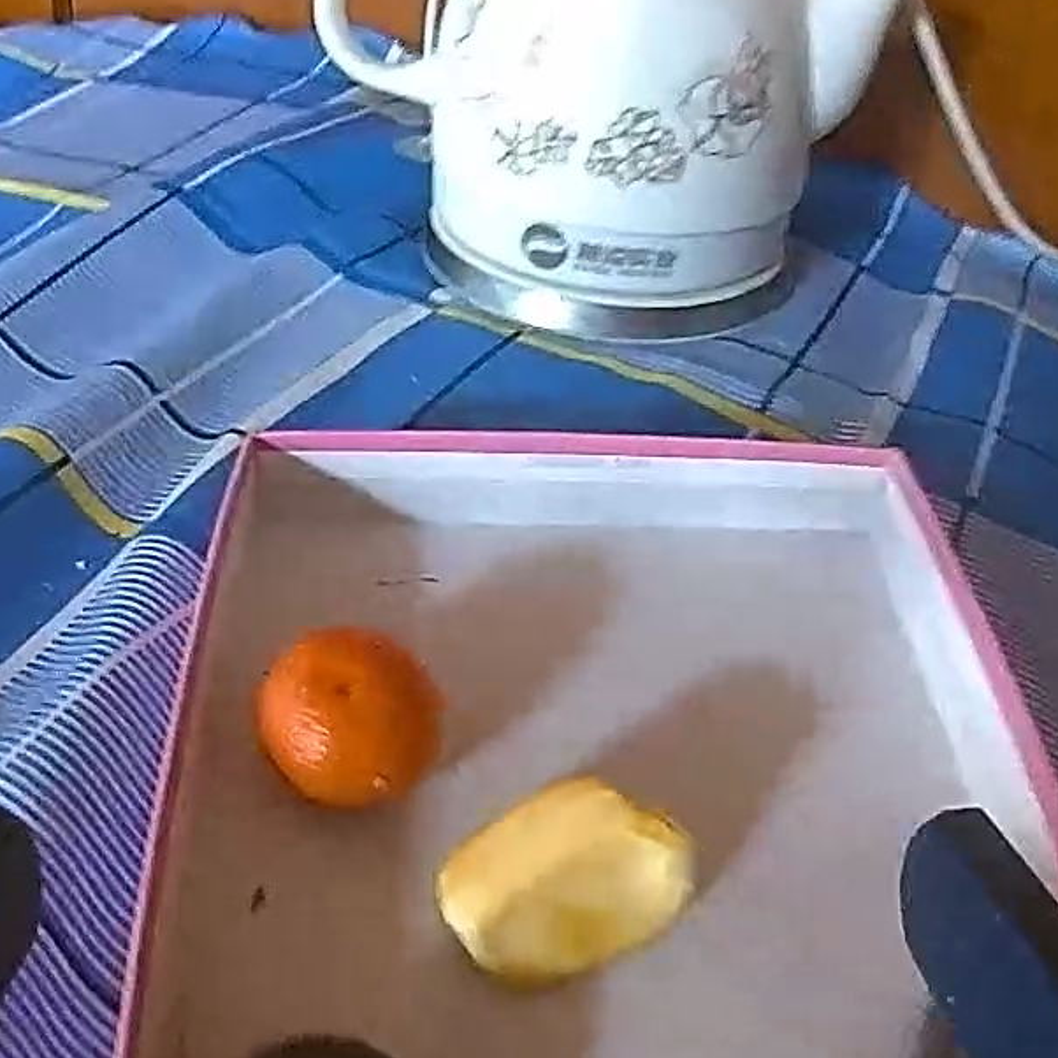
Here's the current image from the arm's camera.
Q: Using clock directions with 12 straight ahead, is the small orange mandarin at 350,714 nearer 9 o'clock or 3 o'clock for someone behind the camera facing the same way?
A: 9 o'clock
Q: As a diptych made by cutting this image in two, which panel shows the part of the shallow pink-rimmed white cardboard tray at 918,561, right or left?
A: right
